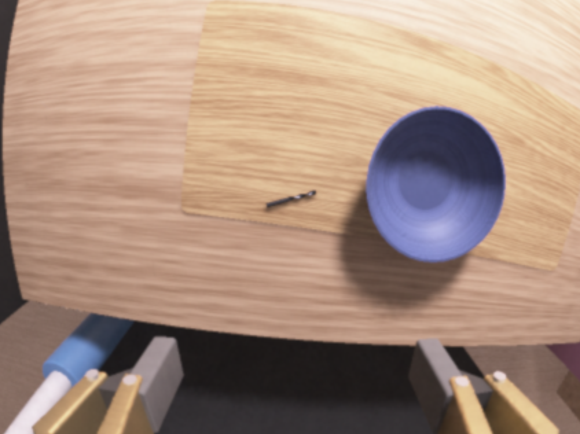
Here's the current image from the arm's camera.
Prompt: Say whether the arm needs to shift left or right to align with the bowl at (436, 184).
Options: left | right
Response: right

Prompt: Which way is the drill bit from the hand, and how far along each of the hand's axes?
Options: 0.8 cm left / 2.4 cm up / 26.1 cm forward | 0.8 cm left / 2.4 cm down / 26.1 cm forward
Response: 0.8 cm left / 2.4 cm up / 26.1 cm forward

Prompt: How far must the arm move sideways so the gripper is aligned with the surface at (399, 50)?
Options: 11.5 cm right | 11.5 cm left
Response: 11.5 cm right

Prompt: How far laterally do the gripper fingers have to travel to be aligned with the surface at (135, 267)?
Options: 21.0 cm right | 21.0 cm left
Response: 21.0 cm left

